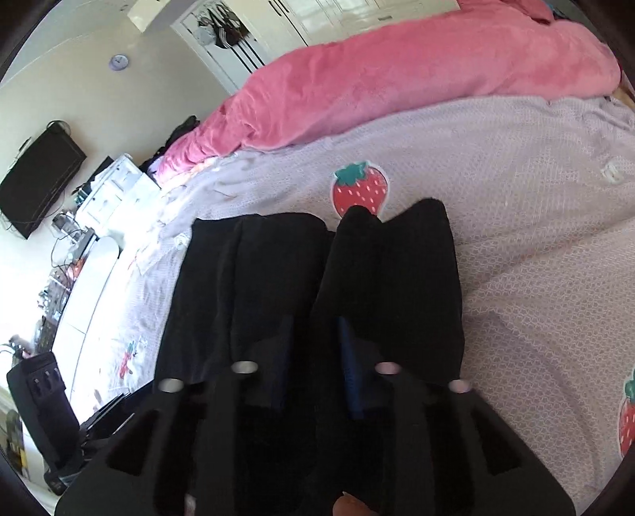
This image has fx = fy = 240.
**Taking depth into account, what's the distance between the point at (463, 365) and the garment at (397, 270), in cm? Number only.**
6.8

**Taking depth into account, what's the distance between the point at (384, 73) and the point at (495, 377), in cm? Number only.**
30.0

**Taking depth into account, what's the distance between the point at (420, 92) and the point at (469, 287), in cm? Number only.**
22.7

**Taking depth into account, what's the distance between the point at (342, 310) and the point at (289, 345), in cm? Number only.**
3.7

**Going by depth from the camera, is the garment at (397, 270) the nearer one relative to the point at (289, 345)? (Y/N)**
N

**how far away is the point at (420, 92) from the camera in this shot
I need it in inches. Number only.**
8.3

